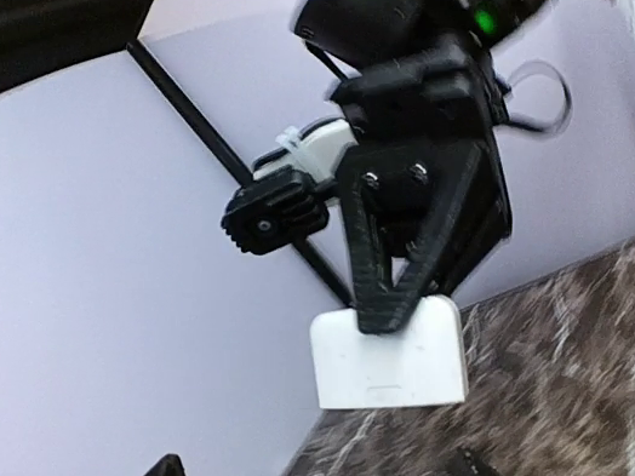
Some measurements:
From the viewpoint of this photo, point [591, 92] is 50.4 centimetres away.
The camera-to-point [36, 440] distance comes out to 48.4 centimetres.
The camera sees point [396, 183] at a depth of 15.8 centimetres.
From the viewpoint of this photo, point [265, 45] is 75.4 centimetres away.
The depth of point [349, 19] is 20.4 centimetres.
